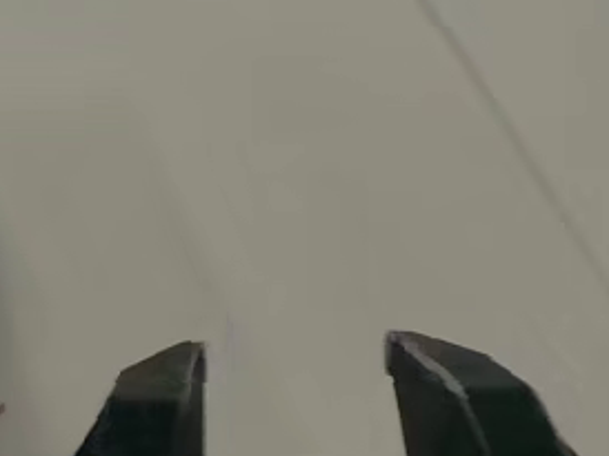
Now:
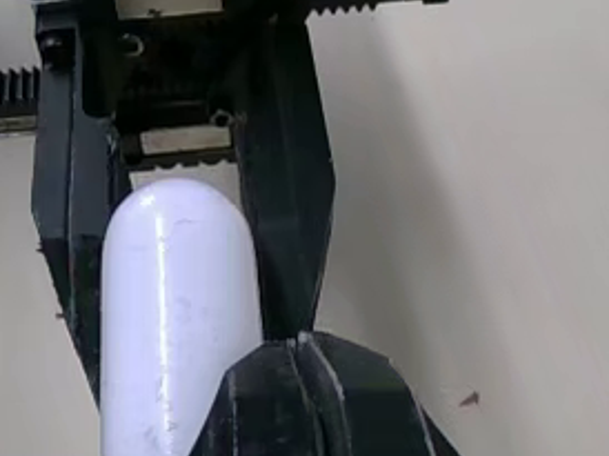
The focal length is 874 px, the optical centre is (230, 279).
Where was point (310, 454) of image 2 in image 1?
on the gripper
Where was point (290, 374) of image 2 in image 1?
on the gripper
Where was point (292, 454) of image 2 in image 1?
on the gripper
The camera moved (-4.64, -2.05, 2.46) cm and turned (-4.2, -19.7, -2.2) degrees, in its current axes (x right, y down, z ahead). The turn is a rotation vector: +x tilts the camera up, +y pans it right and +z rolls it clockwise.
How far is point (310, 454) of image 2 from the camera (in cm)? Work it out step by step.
Match in image 1: it moves with the camera, so can't triangulate
Depth: about 7.0 cm
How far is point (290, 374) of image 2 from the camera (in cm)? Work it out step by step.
Match in image 1: it moves with the camera, so can't triangulate
Depth: about 8.0 cm
